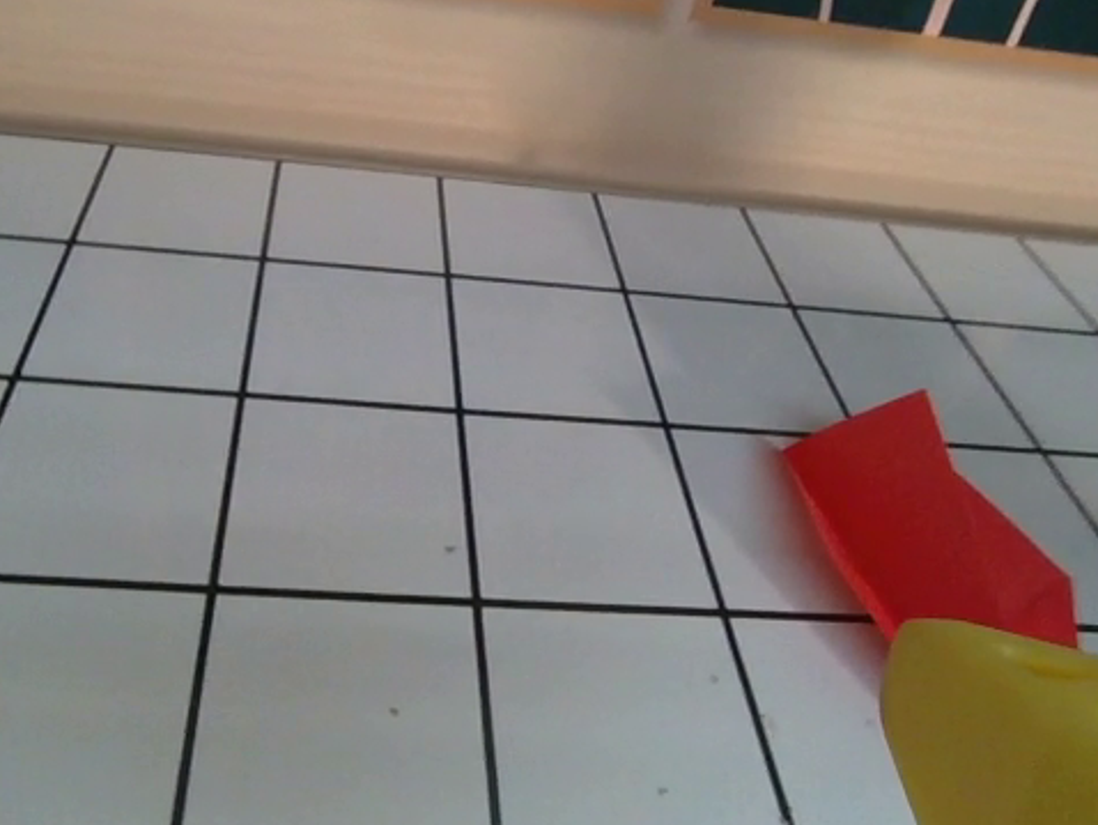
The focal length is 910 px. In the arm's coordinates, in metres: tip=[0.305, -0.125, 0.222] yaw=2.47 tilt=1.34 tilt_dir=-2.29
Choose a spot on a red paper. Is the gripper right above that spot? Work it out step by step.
Red paper: pixel (922, 548)
Going straight down, the gripper lands: below the image
Gap right in the image ≈ 0.232 m
Gap up in the image ≈ 0.173 m
Image right, in the arm's axes = (cos(yaw), sin(yaw)) = (cos(2.47), sin(2.47)) = (-0.783, 0.622)
Image up, in the arm's axes = (-sin(yaw), cos(yaw)) = (-0.622, -0.783)
Move = gap right · image right + gap up · image up = 0.232 · (-0.783, 0.622) + 0.173 · (-0.622, -0.783) = (-0.289, 0.009) m
New position = tip + move = (0.305, -0.125) + (-0.289, 0.009) = (0.016, -0.116) m
Distance to move = √((-0.289)² + 0.009²) = 0.289 m
Lined up (within 0.02 m)? 0.289 ≥ 0.02, so no
